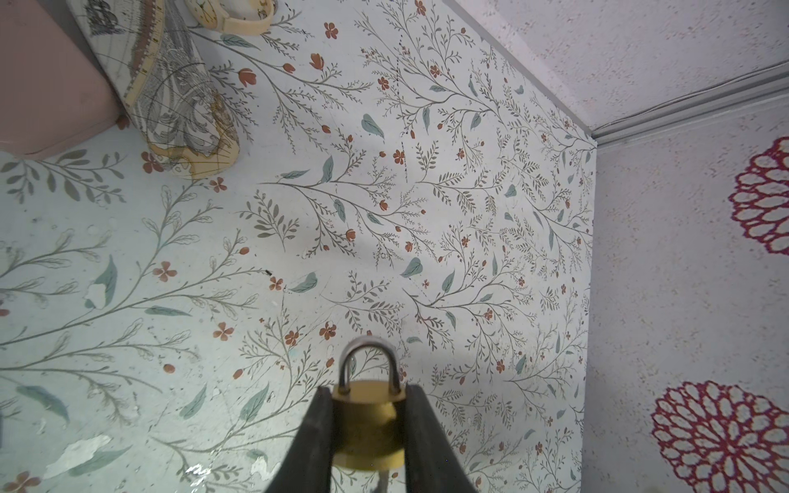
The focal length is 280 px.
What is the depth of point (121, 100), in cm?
18.0
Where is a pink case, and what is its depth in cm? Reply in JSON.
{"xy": [58, 105], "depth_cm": 16.6}
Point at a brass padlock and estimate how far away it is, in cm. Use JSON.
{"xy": [368, 401], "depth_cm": 8.2}
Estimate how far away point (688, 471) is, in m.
0.436
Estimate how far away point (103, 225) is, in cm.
19.7
